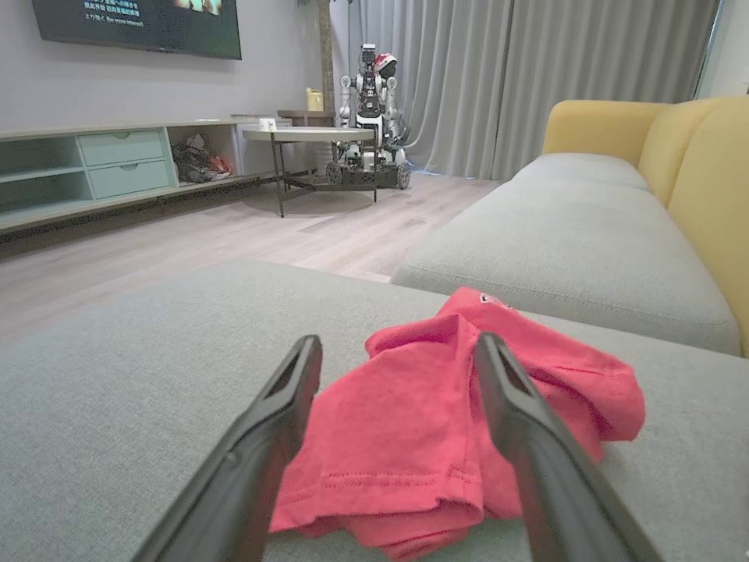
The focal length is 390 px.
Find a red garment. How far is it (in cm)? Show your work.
Position in the image: (400, 473)
Endpoints: (388, 329), (484, 514)
Span in the image = sqrt((484 - 388)**2 + (514 - 329)**2) = 208 px
True span ~ 11.4 cm
Distance = focal length * true span / span in the image = 390 * 11.4 / 208 = 21.4 cm
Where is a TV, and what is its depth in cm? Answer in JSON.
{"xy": [168, 26], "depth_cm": 214.8}
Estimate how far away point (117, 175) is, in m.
1.875
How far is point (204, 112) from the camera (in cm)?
254.5
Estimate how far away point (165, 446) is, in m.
0.265
